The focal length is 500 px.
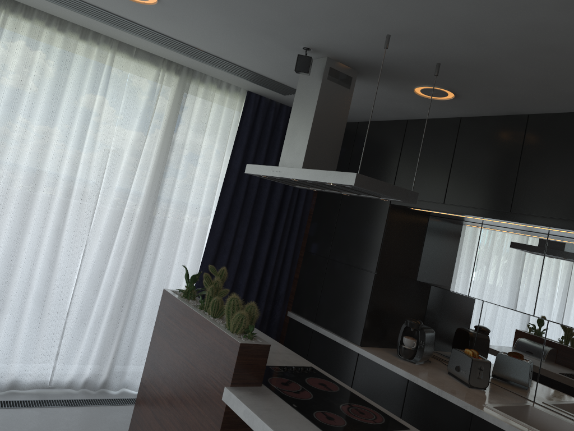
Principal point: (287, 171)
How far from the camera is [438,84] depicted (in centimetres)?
294

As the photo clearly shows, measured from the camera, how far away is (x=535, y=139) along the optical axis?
301 centimetres

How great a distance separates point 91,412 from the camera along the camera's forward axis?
11.0 ft

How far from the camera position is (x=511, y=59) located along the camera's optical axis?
92.3 inches

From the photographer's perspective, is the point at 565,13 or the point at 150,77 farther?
the point at 150,77

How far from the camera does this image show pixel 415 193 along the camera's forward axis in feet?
8.31

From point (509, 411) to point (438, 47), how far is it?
227 centimetres

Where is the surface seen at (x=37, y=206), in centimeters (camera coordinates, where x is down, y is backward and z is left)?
(24, -345, 174)

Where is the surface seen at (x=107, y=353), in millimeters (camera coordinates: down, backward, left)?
(1365, -3707, 1341)

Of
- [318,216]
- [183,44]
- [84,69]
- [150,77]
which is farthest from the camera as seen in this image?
[318,216]

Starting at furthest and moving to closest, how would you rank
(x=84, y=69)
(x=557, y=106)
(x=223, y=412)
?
(x=84, y=69) → (x=557, y=106) → (x=223, y=412)

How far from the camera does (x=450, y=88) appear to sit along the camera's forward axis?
9.70ft

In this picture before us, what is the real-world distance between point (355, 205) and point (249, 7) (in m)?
2.18

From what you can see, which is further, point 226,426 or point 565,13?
point 226,426

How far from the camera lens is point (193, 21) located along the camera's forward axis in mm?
2830

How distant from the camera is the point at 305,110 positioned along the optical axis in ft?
9.67

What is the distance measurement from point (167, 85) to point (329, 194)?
66.6 inches

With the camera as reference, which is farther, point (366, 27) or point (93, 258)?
point (93, 258)

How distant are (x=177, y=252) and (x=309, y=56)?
2.06 metres

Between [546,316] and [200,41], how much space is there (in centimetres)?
283

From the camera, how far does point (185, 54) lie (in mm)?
3526

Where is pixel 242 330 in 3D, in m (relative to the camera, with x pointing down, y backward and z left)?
(0.80, -2.48, 0.22)

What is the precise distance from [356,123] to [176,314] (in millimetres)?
2317
